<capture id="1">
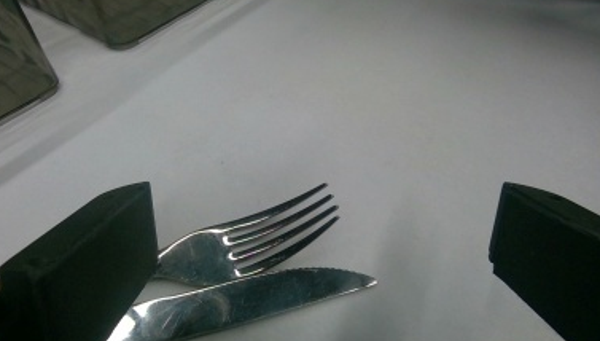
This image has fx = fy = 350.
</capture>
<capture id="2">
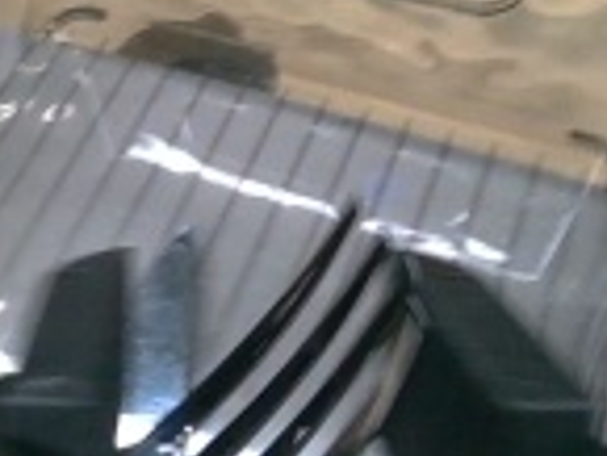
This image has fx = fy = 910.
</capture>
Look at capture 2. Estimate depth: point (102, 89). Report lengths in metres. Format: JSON {"estimate_m": 0.227}
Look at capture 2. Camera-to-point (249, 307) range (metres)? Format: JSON {"estimate_m": 0.196}
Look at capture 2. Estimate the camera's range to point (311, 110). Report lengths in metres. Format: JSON {"estimate_m": 0.224}
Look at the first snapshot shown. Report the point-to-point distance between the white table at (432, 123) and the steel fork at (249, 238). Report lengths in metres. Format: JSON {"estimate_m": 0.120}
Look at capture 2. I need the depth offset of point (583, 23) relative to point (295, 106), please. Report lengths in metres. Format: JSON {"estimate_m": -0.030}
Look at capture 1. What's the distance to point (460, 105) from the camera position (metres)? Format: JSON {"estimate_m": 0.204}
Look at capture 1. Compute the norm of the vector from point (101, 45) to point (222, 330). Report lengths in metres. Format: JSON {"estimate_m": 0.180}
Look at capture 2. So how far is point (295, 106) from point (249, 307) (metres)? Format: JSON {"estimate_m": 0.056}
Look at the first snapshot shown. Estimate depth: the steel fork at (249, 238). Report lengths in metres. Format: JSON {"estimate_m": 0.136}
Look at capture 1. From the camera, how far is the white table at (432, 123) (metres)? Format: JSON {"estimate_m": 0.191}
